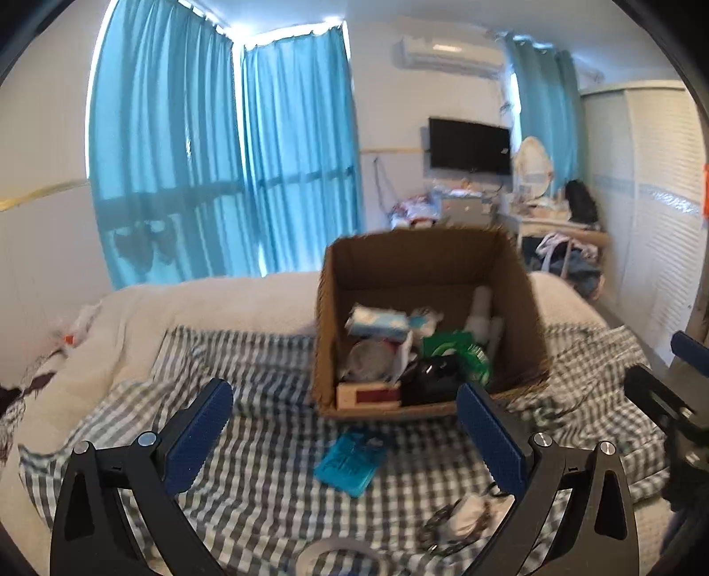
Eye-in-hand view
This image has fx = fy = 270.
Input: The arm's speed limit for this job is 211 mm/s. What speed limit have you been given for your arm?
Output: My arm's speed limit for this job is 211 mm/s.
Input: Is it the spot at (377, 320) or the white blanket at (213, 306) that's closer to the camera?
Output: the spot at (377, 320)
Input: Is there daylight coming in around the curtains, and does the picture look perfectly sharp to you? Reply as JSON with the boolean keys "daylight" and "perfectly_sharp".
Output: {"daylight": true, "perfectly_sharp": false}
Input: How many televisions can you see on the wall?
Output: Just one
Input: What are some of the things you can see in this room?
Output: I can see a cardboard box of items, a checked cloth, a bed, a teal packet, curtains, a wall-mounted screen and an air conditioner.
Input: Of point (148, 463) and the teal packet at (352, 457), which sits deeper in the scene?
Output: the teal packet at (352, 457)
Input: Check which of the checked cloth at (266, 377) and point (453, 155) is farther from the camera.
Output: point (453, 155)
